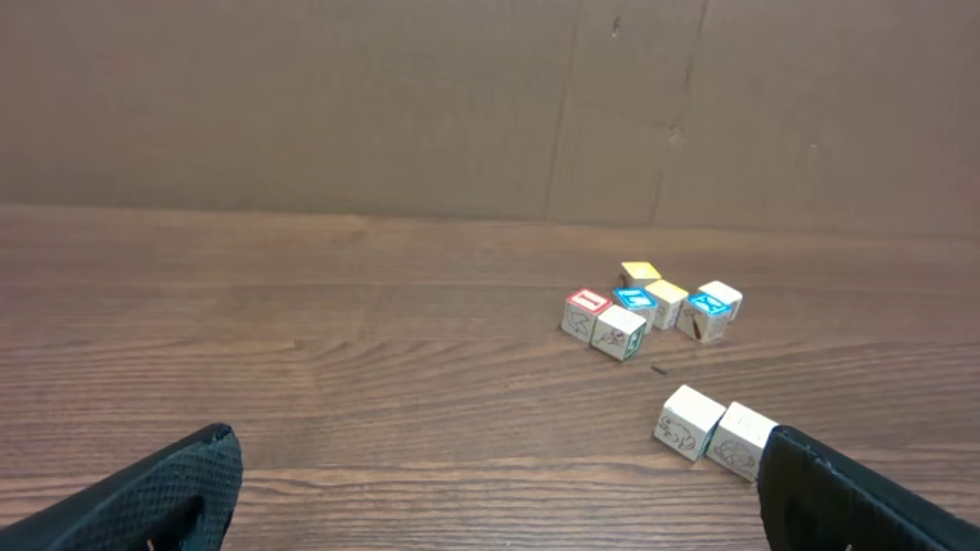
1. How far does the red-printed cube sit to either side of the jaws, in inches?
3.0 inches to the right.
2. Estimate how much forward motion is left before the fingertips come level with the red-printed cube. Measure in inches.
Roughly 11.2 inches.
